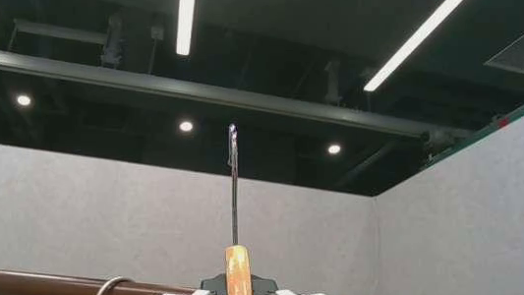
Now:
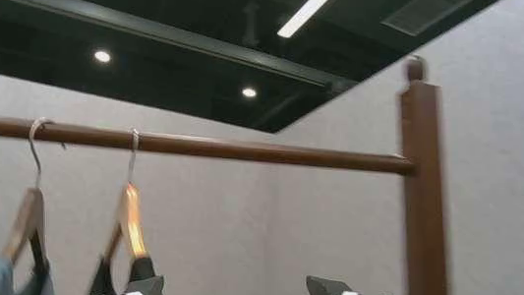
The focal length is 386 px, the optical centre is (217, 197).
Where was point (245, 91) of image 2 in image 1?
[329, 148]
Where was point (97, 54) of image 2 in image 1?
[182, 125]
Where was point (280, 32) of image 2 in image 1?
[365, 87]
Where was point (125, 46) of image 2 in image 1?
[206, 115]
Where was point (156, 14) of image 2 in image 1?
[236, 82]
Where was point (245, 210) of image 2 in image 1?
[345, 286]
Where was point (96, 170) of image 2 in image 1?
[182, 247]
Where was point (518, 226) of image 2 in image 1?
out of view
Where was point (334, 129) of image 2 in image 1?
[451, 191]
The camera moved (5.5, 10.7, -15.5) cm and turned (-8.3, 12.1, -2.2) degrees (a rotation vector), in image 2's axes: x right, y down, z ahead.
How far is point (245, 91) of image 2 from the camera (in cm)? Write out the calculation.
In image 1: (329, 148)
Lens distortion: small
Corrected for the turn = (329, 148) rotated by (8.3, -12.1, 2.2) degrees = (249, 95)
Parallax in x = 249 − 245 = 4 px, too small to triangulate
Depth ≈ 534.8 cm
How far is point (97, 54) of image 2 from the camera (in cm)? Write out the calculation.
In image 1: (182, 125)
Lens distortion: small
Corrected for the turn = (182, 125) rotated by (8.3, -12.1, 2.2) degrees = (98, 57)
Parallax in y = 57 − 54 = 3 px, too small to triangulate
Depth ≈ 491.4 cm
